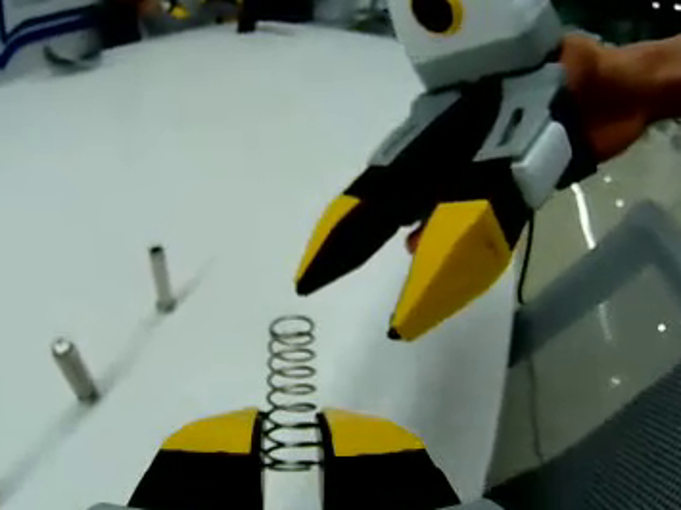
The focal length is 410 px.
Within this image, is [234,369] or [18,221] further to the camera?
[18,221]

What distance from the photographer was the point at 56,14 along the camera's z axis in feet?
5.225

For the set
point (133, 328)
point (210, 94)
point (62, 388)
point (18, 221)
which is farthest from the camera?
point (210, 94)

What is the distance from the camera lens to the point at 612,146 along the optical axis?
0.192 metres

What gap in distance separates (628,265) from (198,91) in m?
0.746

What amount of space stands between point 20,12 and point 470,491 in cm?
253.1

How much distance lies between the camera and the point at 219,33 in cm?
125.4

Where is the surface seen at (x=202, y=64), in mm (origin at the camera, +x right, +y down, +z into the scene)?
(-331, -470, 881)

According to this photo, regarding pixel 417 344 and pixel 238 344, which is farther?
pixel 417 344

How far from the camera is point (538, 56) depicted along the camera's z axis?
0.150 m

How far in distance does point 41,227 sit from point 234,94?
1.556 feet

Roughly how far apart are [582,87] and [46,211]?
48.7 cm

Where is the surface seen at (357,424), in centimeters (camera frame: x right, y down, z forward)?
(0.5, 4.4, 9.9)

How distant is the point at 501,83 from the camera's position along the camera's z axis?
17.1 cm

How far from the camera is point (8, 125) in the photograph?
528mm

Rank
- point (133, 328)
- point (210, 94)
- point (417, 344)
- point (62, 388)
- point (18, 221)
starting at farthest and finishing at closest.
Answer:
point (210, 94)
point (18, 221)
point (417, 344)
point (133, 328)
point (62, 388)

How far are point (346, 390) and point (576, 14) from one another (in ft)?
21.545

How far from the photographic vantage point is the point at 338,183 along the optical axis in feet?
1.582

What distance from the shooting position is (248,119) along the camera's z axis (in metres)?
0.611

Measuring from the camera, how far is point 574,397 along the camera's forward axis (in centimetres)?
26.2

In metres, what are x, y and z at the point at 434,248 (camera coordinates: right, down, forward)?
(0.031, -0.002, 0.131)

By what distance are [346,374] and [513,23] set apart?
237 millimetres

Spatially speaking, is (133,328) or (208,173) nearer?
(133,328)
